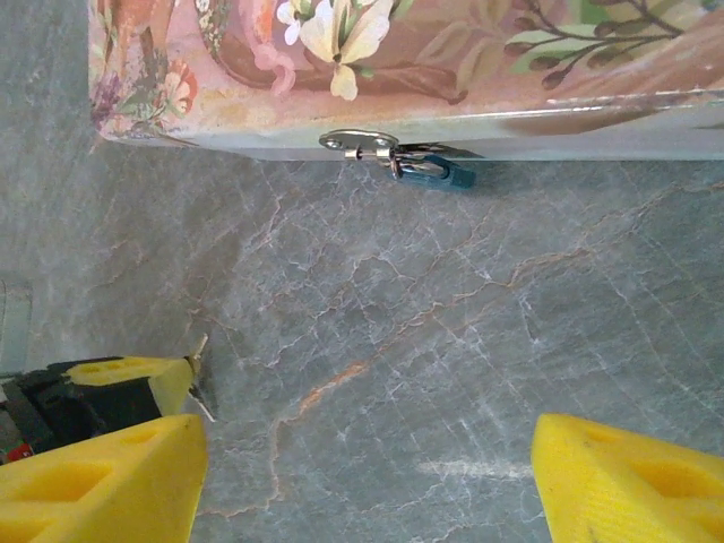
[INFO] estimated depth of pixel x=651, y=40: 2.8 in
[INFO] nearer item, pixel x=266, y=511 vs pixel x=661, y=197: Pixel x=661, y=197
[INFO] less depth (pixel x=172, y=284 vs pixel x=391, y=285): Pixel x=391, y=285
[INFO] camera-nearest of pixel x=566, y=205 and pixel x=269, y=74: Pixel x=269, y=74
